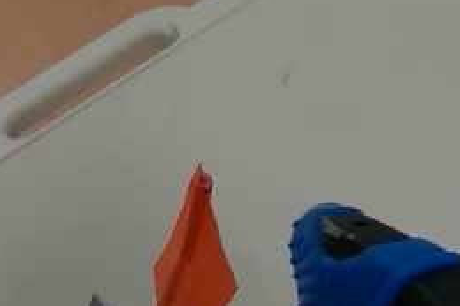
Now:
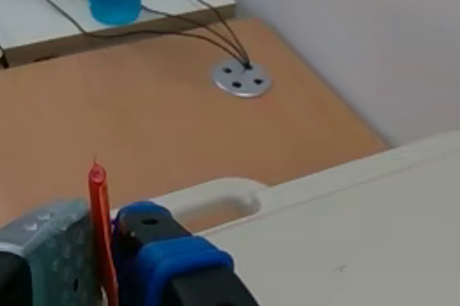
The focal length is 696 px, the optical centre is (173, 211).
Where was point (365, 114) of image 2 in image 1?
out of view
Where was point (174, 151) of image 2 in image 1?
[141, 1]
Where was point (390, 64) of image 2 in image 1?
out of view
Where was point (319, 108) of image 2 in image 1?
out of view
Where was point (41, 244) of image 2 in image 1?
on the gripper
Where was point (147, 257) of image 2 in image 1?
on the gripper
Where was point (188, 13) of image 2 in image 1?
out of view
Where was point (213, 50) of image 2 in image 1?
out of view
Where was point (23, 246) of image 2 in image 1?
on the gripper
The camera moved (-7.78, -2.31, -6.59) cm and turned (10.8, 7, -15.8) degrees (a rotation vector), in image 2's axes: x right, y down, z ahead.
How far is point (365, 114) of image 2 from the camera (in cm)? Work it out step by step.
Same point in image 1: out of view, so can't triangulate
Depth by eye ≈ 84.3 cm
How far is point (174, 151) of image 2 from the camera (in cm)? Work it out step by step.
Same point in image 1: (141, 1)
Lens distortion: small
Without the rotation = (141, 1) rotated by (-10.8, -7, 15.8) degrees = (98, 123)
Parallax in x = 98 - 174 = -76 px
Pixels from centre = 98 - 173 = -75 px
Depth = (focal length * move right - pixels from centre * move ahead) / parallax = (696 * (-7.78) - (-75) * (-6.59)) / (-76) = (-5414.88 - 494.25) / (-76) = -5909.13 / (-76) = 77.8 cm
